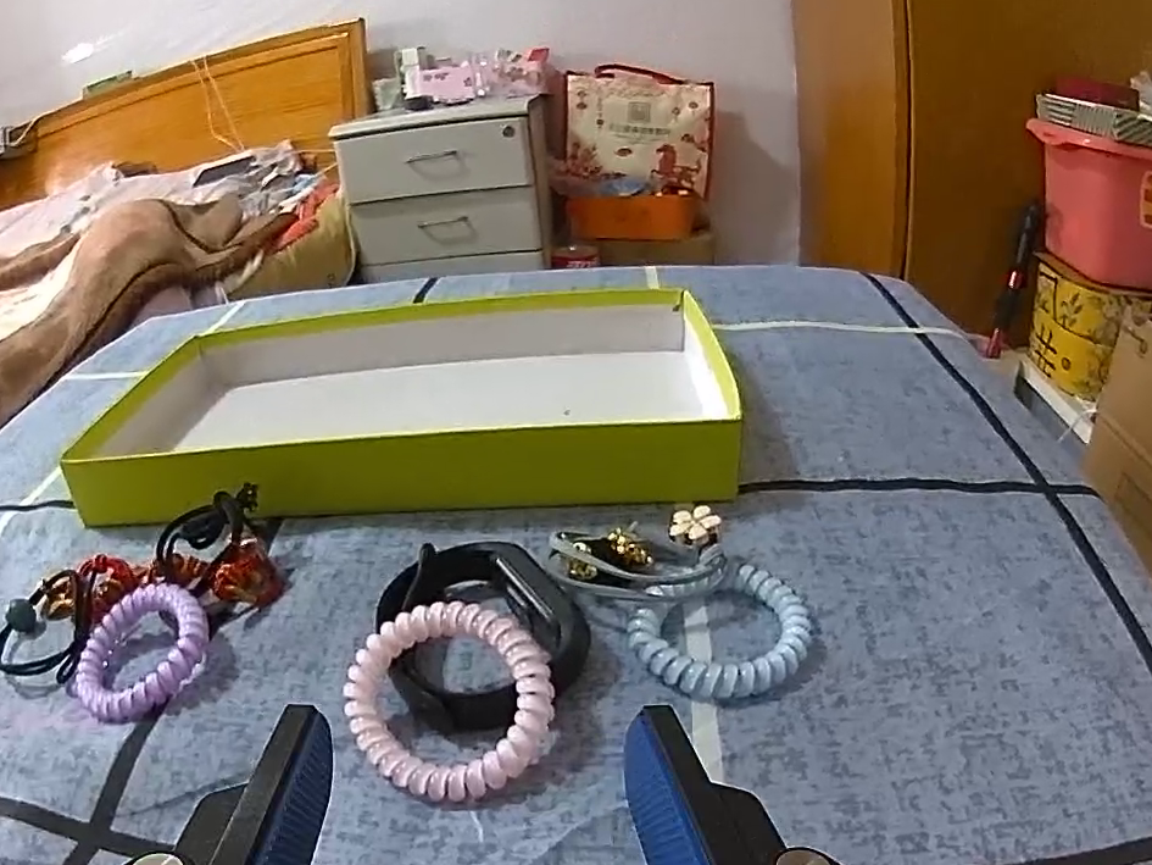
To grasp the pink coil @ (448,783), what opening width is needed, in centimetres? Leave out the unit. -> 5.4
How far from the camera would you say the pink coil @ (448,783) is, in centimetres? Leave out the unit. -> 17.3
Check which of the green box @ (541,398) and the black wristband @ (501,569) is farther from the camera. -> green box
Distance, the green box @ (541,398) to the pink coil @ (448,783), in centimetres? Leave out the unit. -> 21.2
